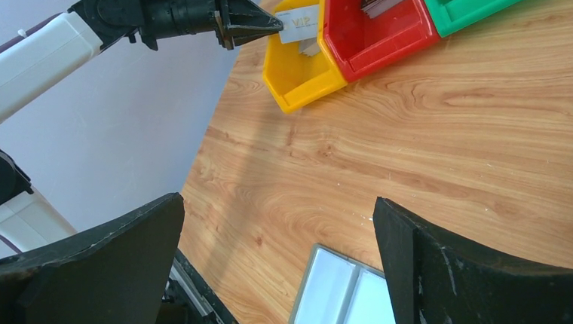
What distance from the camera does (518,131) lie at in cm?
27.8

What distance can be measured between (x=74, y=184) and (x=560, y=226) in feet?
2.597

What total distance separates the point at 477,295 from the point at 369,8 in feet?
1.506

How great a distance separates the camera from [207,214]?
0.633 meters

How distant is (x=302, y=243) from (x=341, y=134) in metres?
0.153

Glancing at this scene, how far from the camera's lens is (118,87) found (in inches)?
27.43

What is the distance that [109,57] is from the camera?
677 mm

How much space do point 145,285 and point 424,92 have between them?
0.347 metres

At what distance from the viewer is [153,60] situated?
727 mm

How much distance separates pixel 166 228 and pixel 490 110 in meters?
0.306

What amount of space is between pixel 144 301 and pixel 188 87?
28.88 inches

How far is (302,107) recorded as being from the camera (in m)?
0.521

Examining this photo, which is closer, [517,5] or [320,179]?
[517,5]

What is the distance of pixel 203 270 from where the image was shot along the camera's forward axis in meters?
0.579

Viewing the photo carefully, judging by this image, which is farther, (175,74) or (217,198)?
(175,74)

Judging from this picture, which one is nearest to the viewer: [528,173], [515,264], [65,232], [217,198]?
[515,264]

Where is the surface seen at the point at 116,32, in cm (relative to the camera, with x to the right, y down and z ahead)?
(-22.5, -17.2, 42.7)

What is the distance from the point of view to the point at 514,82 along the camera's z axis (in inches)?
11.56

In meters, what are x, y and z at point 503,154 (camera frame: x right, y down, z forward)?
(0.192, -0.007, 0.282)

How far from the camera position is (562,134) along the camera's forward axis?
254mm

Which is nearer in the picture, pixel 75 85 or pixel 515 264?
pixel 515 264

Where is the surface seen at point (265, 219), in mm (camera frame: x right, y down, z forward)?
(-33, 89, 498)

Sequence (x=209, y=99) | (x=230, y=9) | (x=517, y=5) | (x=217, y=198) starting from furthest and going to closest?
(x=209, y=99)
(x=217, y=198)
(x=230, y=9)
(x=517, y=5)
